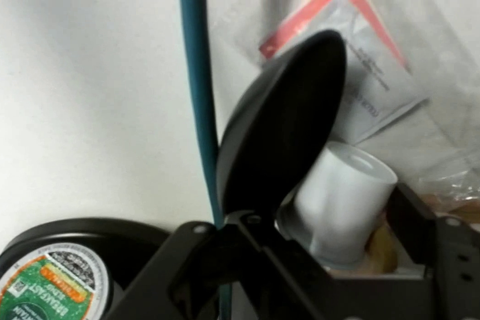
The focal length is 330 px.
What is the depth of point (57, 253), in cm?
15.9
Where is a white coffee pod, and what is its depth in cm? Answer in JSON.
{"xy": [347, 201], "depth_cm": 14.6}
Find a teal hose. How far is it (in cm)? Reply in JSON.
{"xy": [199, 91], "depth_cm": 13.6}
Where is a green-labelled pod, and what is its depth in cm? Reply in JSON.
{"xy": [44, 296], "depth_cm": 14.9}
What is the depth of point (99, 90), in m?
0.154
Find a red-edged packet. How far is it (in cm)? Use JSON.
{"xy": [367, 86], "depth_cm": 15.2}
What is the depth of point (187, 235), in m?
0.111
